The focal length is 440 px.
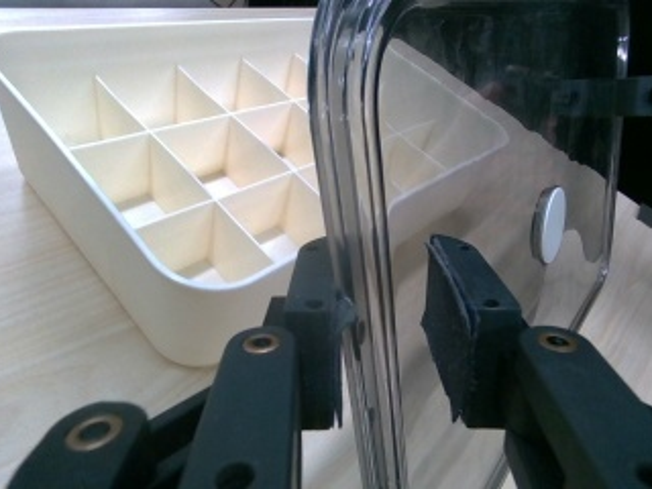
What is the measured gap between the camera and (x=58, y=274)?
0.764ft

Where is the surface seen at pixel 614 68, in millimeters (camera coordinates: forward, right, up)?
(301, 203, 124)

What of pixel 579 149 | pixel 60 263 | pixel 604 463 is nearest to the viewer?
pixel 604 463

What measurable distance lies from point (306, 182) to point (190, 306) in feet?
0.398

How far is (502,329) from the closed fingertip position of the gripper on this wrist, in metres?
0.042

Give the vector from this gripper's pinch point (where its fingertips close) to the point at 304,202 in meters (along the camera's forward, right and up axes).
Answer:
(0.162, -0.027, 0.032)

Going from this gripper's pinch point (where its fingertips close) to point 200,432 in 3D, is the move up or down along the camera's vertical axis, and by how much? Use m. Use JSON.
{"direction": "down", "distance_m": 0.016}

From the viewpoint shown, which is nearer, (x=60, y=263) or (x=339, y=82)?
(x=339, y=82)

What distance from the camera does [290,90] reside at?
401 mm

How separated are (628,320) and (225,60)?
387 mm

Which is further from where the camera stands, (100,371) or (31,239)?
(31,239)

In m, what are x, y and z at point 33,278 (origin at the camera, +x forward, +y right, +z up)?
(0.227, -0.148, -0.017)

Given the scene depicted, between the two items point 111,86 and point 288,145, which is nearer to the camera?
point 111,86

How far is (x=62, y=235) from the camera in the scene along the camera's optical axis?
0.249 metres

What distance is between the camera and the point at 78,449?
0.054 m

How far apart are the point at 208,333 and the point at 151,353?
0.049 metres

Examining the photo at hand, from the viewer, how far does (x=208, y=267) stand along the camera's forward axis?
260 millimetres

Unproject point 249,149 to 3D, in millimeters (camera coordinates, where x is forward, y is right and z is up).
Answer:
(292, -50, 62)

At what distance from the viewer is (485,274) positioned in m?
0.086

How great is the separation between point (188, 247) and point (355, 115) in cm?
18.4

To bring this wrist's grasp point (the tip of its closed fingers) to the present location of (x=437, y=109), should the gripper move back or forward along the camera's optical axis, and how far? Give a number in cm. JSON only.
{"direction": "forward", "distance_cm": 4.1}

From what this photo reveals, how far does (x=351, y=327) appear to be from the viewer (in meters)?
0.086

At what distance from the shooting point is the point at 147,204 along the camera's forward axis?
27.9 centimetres

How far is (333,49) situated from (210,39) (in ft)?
0.914

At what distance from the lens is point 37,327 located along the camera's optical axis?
21.1cm

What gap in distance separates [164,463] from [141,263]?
122 millimetres

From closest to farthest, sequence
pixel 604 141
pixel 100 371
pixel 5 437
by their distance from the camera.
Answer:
pixel 5 437 < pixel 100 371 < pixel 604 141
